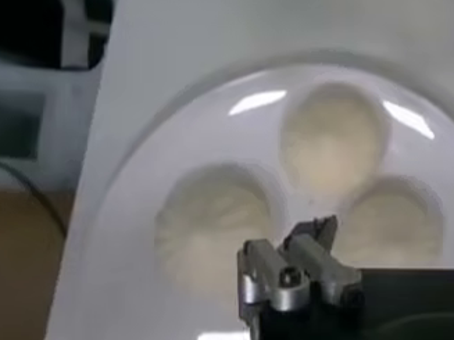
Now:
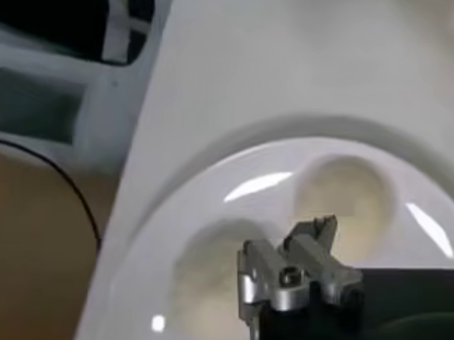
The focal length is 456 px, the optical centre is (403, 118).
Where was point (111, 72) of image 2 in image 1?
[73, 79]
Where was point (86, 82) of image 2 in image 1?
[47, 91]
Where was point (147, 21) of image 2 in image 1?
[107, 22]
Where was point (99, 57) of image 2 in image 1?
[58, 65]
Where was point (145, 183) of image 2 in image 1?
[115, 137]
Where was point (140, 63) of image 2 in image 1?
[104, 66]
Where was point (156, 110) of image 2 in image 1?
[119, 60]
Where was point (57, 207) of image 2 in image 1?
[29, 235]
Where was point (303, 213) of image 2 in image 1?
[290, 144]
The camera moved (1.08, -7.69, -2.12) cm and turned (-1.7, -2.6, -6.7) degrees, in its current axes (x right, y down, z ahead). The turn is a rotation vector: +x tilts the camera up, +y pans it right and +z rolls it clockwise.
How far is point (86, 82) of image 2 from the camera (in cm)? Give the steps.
In image 1: (47, 91)
Lens distortion: too large to triangulate
Estimated depth ≈ 87.3 cm
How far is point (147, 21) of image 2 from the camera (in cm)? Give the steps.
In image 1: (107, 22)
Lens distortion: small
Corrected for the turn = (107, 22) rotated by (1.7, 2.6, 6.7) degrees = (147, -22)
Shift in y = -22 − 21 = -43 px
Pixels from centre = -22 − 118 = -140 px
Depth = (focal length × move down − pixels from centre × move ahead) / shift = (456 × (-7.69) − (-140) × (-2.12)) / (-43) = (-3506.64 − 296.8) / (-43) = -3803.44 / (-43) = 88.5 cm
